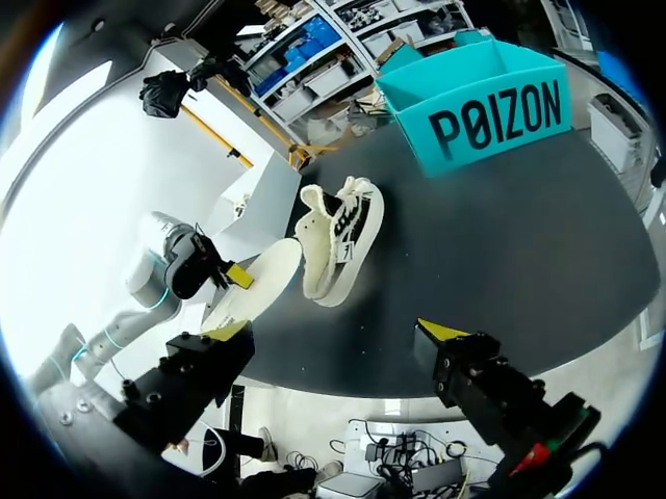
Which one is less deep in the scene, the spot at (x=364, y=128) or the spot at (x=487, y=181)?
A) the spot at (x=487, y=181)
B) the spot at (x=364, y=128)
A
Which one is less deep in the scene, the spot at (x=328, y=403) or the spot at (x=340, y=369)?
A) the spot at (x=328, y=403)
B) the spot at (x=340, y=369)
B
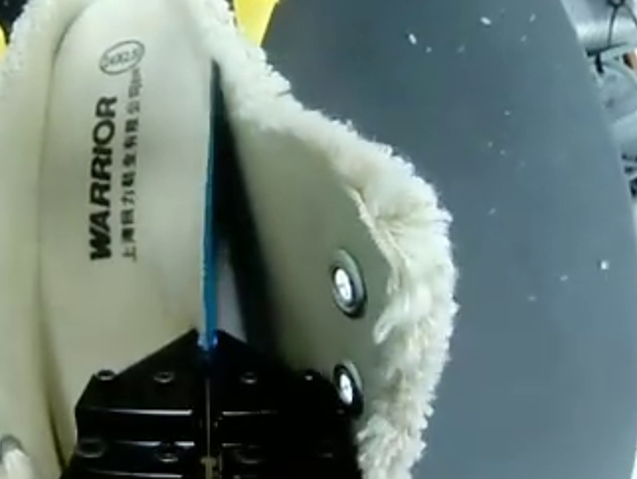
Which one is less deep in the scene, the spot at (x=543, y=282) or the spot at (x=0, y=90)?
A) the spot at (x=543, y=282)
B) the spot at (x=0, y=90)
B
Which one is less deep in the scene, the spot at (x=72, y=244) or the spot at (x=315, y=34)?
A) the spot at (x=72, y=244)
B) the spot at (x=315, y=34)
A
